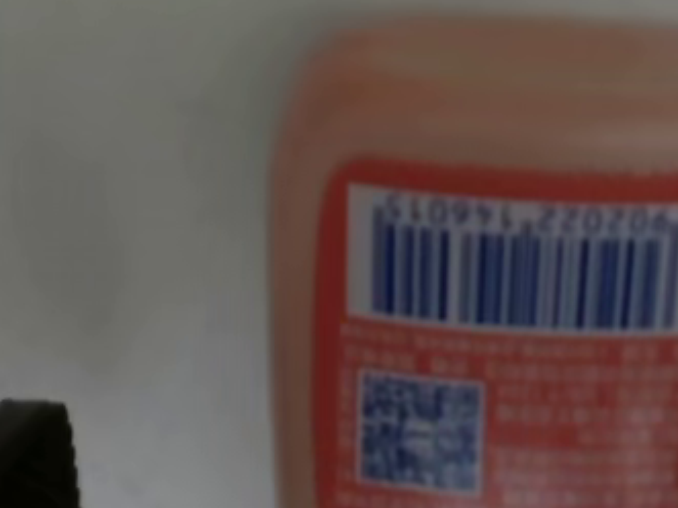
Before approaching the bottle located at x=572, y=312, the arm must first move 0.7cm right and 2.3cm up.
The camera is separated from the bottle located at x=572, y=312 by 10.1cm.
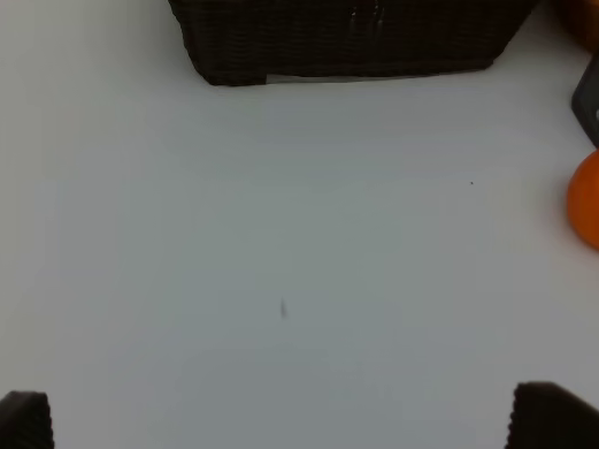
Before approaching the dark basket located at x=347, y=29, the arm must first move 6.1cm right and 1.7cm up.
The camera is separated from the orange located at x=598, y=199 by 44.4cm.
